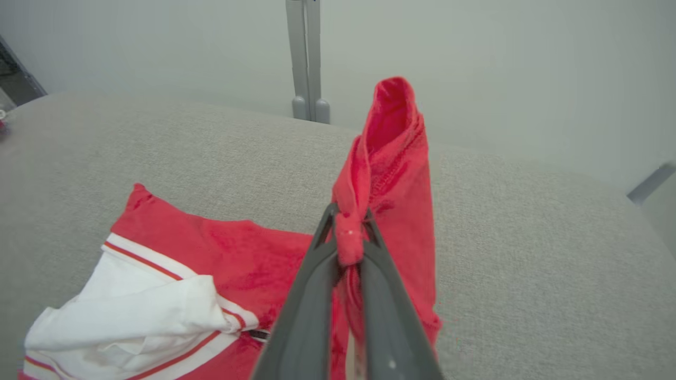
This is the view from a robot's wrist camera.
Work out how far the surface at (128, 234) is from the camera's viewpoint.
Maybe 22.4 cm.

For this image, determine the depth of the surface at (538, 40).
The camera is 51.7 cm from the surface at (538, 40).

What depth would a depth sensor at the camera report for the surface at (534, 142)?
It's 67.6 cm away.

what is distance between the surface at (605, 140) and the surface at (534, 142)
Straight line: 16.0 cm.

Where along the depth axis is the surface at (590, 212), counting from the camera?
Around 32.4 cm.

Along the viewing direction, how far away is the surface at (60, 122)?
About 39.5 cm.

